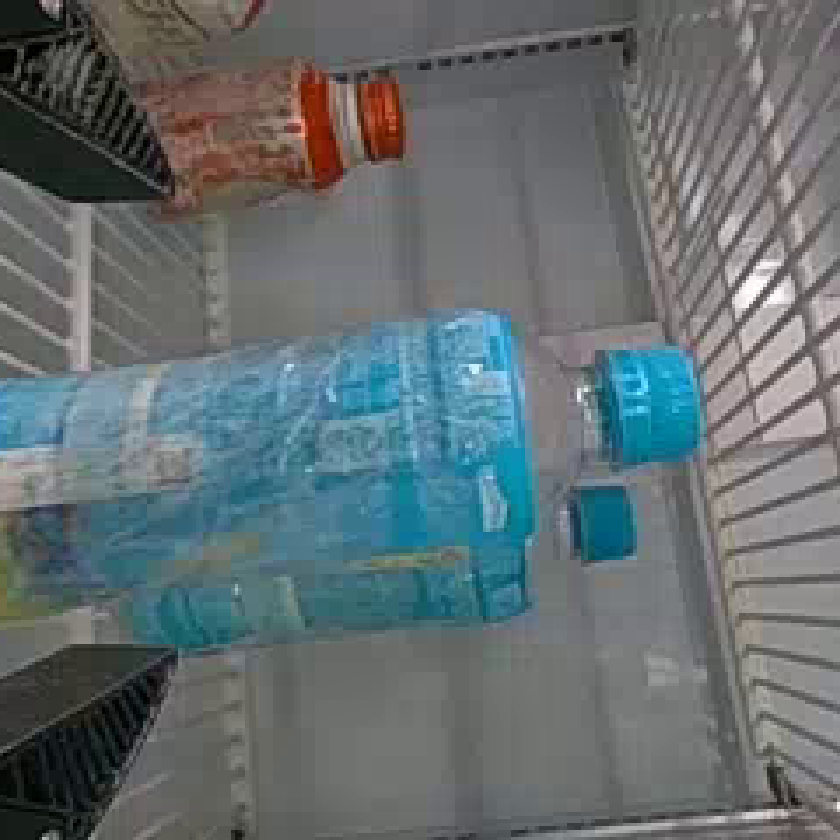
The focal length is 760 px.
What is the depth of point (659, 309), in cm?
47.3
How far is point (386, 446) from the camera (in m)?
0.174
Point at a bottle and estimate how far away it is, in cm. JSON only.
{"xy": [267, 131], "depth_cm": 34.0}
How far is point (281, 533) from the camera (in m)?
0.178
